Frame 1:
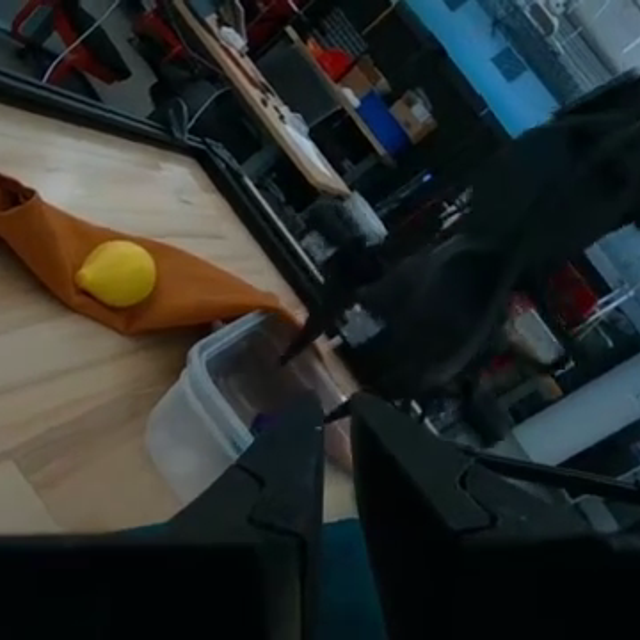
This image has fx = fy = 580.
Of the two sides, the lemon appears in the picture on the left.
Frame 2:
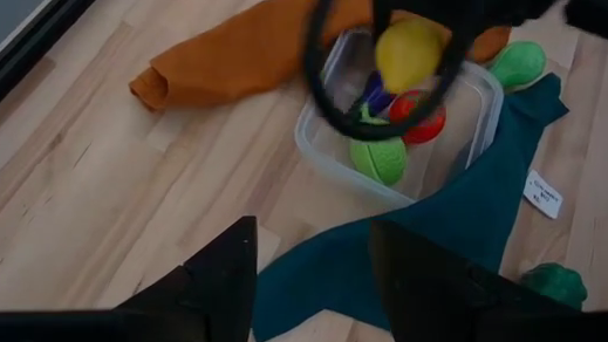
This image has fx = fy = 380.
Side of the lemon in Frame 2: right.
